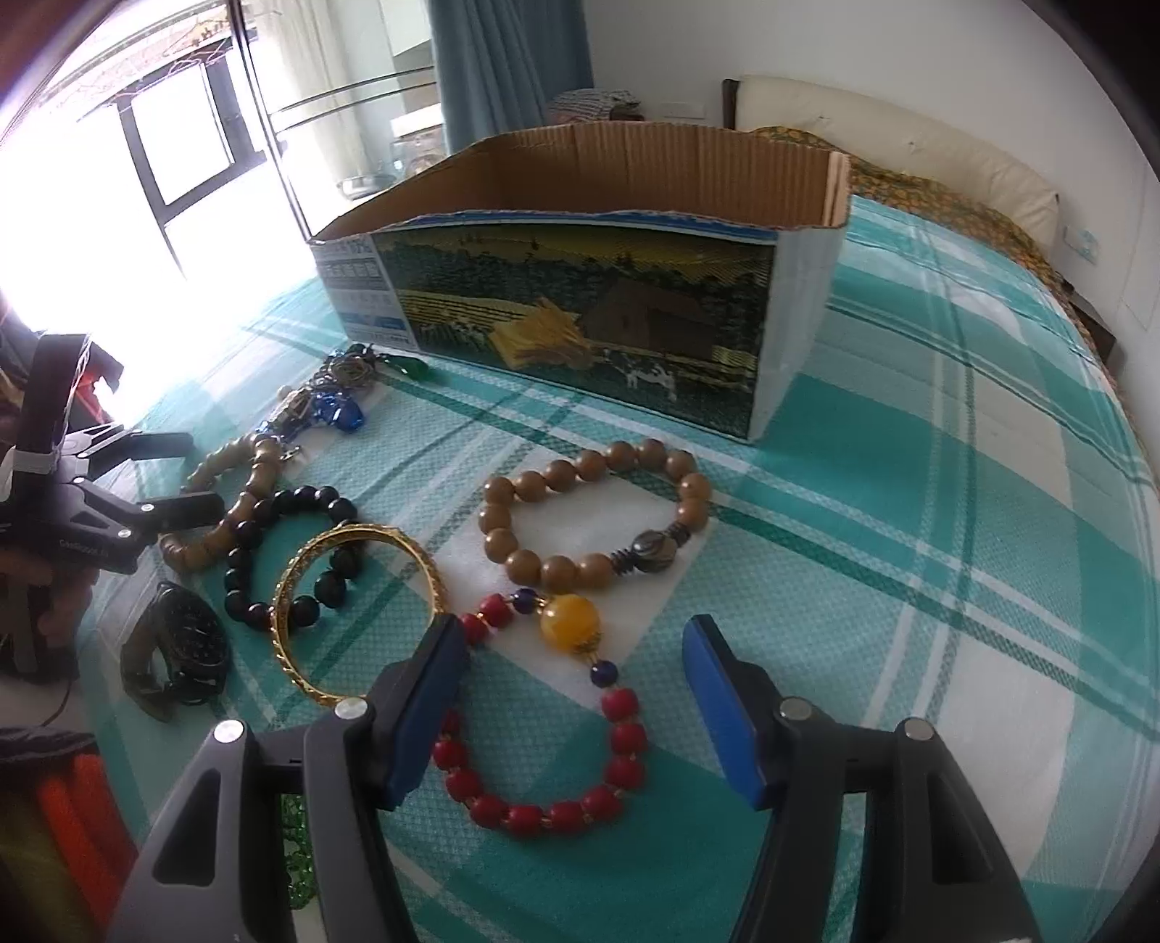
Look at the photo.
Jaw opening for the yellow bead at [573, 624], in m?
Looks like 0.017 m.

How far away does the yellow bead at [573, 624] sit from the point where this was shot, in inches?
About 4.7 in from the camera.

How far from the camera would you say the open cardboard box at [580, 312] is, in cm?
15.8 cm from the camera.

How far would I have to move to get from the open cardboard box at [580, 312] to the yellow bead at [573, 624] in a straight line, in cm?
It comes to 11.2 cm.

